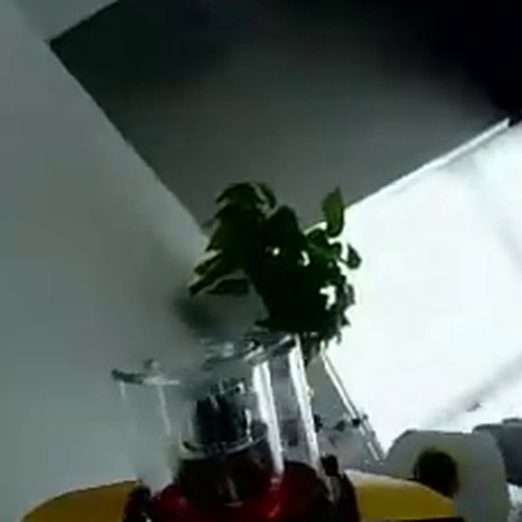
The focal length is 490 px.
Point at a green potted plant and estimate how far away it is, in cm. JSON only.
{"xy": [271, 259], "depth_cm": 88.9}
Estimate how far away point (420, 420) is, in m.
2.236
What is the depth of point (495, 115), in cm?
257.3
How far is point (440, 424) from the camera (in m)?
2.202
